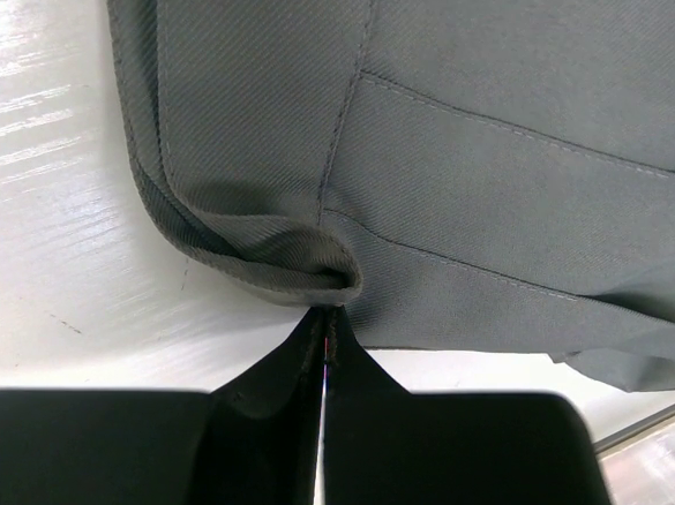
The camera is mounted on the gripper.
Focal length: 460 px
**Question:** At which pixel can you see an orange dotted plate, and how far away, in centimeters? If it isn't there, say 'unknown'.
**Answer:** unknown

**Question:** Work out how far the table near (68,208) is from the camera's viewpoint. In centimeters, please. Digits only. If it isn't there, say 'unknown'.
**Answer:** 10.4

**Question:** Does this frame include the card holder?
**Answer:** no

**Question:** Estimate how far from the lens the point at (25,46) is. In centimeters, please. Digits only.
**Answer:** 8.4

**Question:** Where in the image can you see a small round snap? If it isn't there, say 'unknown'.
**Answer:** unknown

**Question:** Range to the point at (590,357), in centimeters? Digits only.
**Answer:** 21.3

